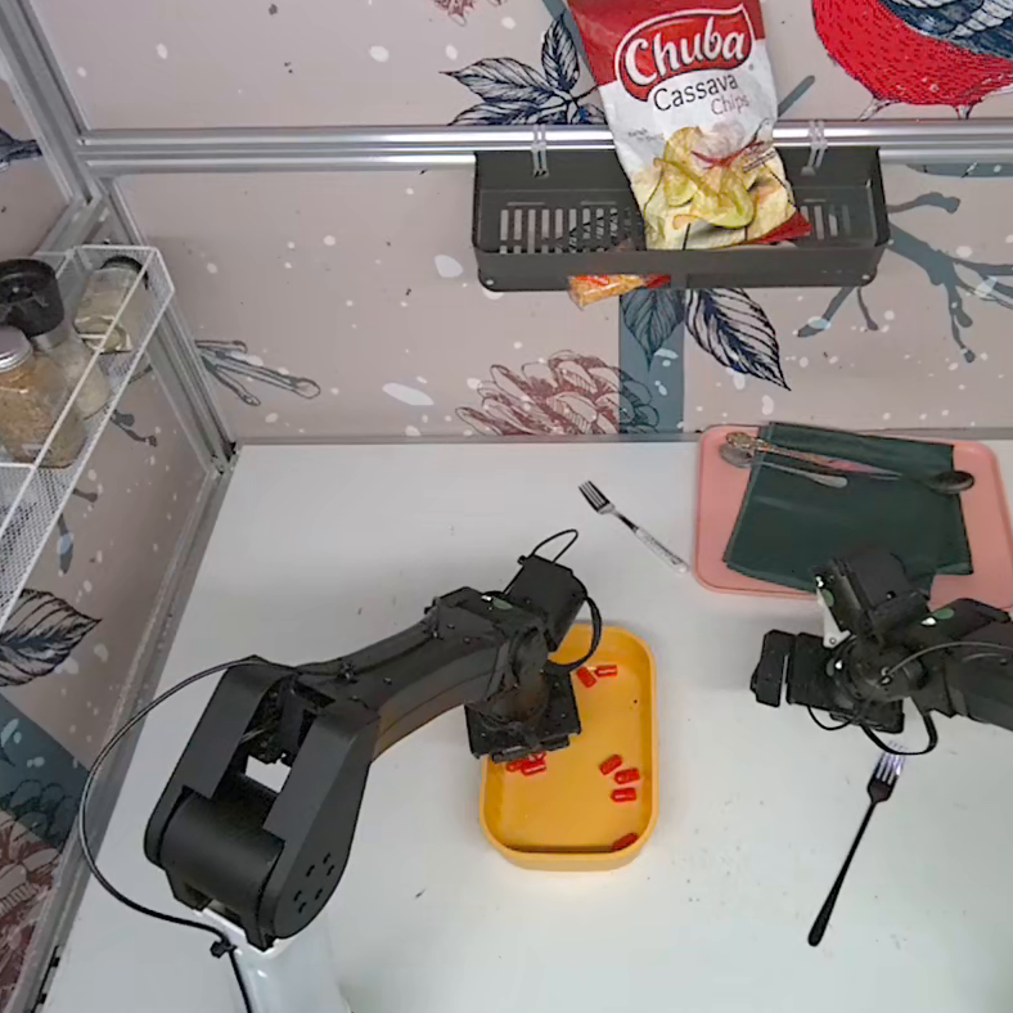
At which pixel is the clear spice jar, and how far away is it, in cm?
(112, 293), 87.7 cm
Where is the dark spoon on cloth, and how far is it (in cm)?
(747, 448), 120.9 cm
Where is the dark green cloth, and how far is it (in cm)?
(789, 525), 114.9 cm
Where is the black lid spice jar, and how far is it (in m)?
(23, 292), 0.748 m
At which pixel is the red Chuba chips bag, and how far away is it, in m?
(684, 59), 0.830 m
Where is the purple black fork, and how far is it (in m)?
(887, 771), 0.928 m
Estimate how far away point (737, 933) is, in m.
0.846
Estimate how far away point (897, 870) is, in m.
0.872
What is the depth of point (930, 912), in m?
0.853
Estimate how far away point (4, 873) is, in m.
0.856
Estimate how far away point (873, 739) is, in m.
0.788
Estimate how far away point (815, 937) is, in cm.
83.5
